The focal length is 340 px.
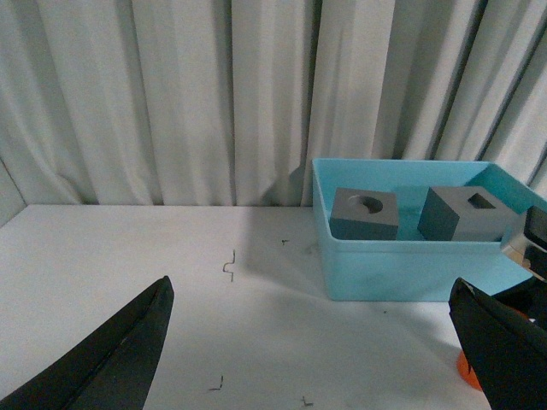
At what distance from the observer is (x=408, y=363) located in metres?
0.370

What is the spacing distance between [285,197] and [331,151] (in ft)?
0.404

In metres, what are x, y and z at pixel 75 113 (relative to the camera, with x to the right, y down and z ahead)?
(-0.307, -0.151, 0.526)

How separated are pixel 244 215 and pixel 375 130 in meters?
0.269

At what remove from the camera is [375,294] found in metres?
0.434

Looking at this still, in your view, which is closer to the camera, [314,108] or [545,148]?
[314,108]

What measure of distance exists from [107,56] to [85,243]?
287mm

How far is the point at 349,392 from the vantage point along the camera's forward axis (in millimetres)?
341

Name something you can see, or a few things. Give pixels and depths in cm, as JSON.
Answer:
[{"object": "box", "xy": [402, 268], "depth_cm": 40.5}]

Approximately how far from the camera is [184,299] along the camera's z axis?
0.447 metres

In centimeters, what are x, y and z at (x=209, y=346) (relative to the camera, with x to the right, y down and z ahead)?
(-7.2, 15.5, 38.6)

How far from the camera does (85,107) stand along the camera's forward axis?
52.3cm

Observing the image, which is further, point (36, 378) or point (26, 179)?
point (26, 179)

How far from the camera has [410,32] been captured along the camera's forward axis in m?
0.489

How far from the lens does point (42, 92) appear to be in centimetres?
52.9

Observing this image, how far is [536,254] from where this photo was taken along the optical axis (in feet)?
0.816

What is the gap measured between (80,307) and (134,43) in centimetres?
37.3

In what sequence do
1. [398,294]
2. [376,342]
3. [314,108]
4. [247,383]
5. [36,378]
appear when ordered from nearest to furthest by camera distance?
[36,378]
[247,383]
[376,342]
[398,294]
[314,108]
